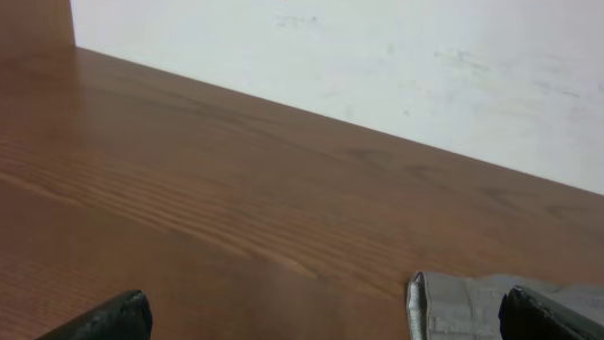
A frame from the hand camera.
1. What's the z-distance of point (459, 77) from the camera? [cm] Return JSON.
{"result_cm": 53.0}
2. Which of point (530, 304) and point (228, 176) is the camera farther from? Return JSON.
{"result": "point (228, 176)"}
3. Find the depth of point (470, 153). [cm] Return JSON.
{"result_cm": 57.7}
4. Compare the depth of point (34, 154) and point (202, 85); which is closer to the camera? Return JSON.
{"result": "point (34, 154)"}
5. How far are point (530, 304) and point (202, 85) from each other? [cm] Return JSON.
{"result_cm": 60.0}
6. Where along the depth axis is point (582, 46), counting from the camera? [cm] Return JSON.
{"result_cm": 47.6}
